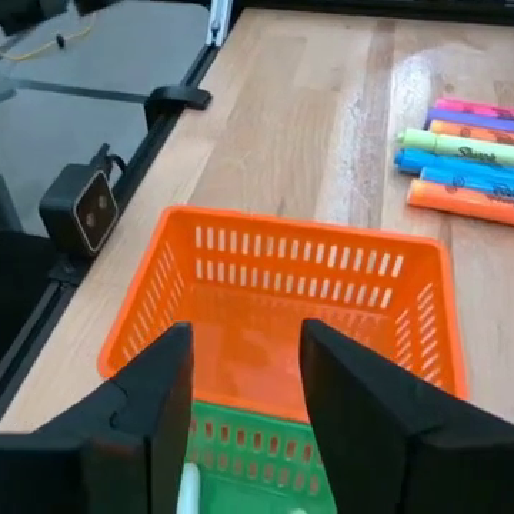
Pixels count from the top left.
remaining stroke from the fingertips to the markers ... 0.25 m
the orange tray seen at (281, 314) range from camera ... 0.28 m
the markers horizontal side vs hand ... Right
required lateral move for the orange tray ... Right
